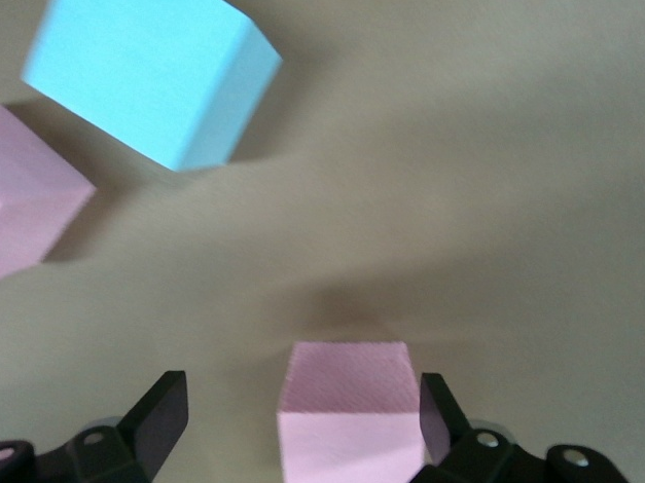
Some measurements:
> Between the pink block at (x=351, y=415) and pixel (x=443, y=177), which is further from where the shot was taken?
Pixel (x=443, y=177)
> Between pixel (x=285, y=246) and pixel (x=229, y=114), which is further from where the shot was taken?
Pixel (x=285, y=246)
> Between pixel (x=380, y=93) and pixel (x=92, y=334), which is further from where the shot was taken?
Pixel (x=92, y=334)
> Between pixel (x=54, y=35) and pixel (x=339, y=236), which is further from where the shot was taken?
Pixel (x=339, y=236)
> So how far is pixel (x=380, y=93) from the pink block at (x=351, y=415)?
Approximately 5.7 in
